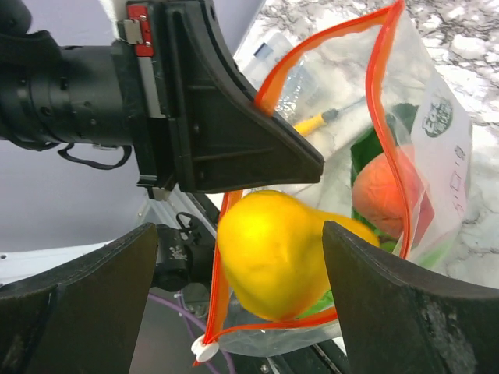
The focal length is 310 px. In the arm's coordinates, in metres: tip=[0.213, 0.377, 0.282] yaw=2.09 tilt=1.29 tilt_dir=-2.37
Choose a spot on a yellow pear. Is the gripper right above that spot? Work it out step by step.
Yellow pear: pixel (275, 254)
Spot straight below the gripper: (246, 230)
Error right in the image ≈ 0.012 m
Error up in the image ≈ -0.011 m
Image right, in the arm's axes = (cos(yaw), sin(yaw)) = (cos(2.09), sin(2.09)) = (-0.496, 0.868)
Image up, in the arm's axes = (-sin(yaw), cos(yaw)) = (-0.868, -0.496)
Move = error right × image right + error up × image up = 0.012 × (-0.496, 0.868) + (-0.011) × (-0.868, -0.496) = (0.004, 0.016) m
Goal = tip + move = (0.213, 0.377) + (0.004, 0.016) = (0.217, 0.393) m
Distance to move = √(0.004² + 0.016²) = 0.016 m
Lined up (within 0.02 m)? 0.016 < 0.02, so yes
